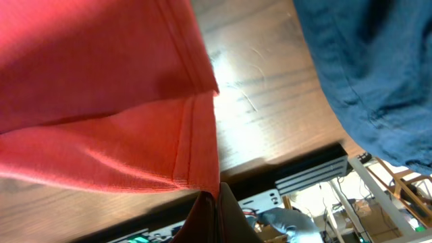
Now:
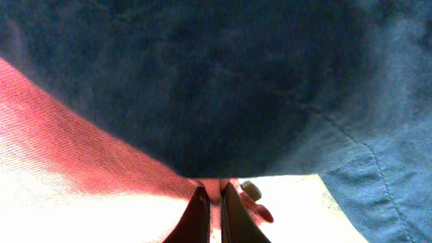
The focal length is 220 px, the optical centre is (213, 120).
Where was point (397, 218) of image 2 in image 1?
[332, 24]
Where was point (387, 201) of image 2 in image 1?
[328, 8]
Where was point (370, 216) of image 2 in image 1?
[316, 23]
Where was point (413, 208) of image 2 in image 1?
[342, 15]
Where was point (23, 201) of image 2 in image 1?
out of view
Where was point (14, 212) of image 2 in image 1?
out of view
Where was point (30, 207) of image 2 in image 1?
out of view
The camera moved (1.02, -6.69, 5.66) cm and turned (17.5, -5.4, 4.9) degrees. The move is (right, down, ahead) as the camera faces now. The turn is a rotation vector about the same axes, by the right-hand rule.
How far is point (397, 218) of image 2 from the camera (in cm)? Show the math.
Match in image 1: (332, 24)
Lens distortion: small
With the camera's turn undone = (332, 24) rotated by (-17.5, 5.4, -4.9) degrees = (343, 84)
Parallax in y = 84 − 218 = -134 px
Pixels from centre = 84 − 120 = -36 px
Depth = (focal length × move down − pixels from centre × move ahead) / parallax = (220 × (-6.69) − (-36) × 5.66) / (-134) = (-1471.8 − (-203.76)) / (-134) = -1268.04 / (-134) = 9.5 cm
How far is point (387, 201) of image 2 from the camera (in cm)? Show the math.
Match in image 1: (328, 8)
Lens distortion: small
With the camera's turn undone = (328, 8) rotated by (-17.5, 5.4, -4.9) degrees = (335, 70)
Parallax in y = 70 − 201 = -131 px
Pixels from centre = 70 − 120 = -50 px
Depth = (focal length × move down − pixels from centre × move ahead) / parallax = (220 × (-6.69) − (-50) × 5.66) / (-131) = (-1471.8 − (-283)) / (-131) = -1188.8 / (-131) = 9.1 cm
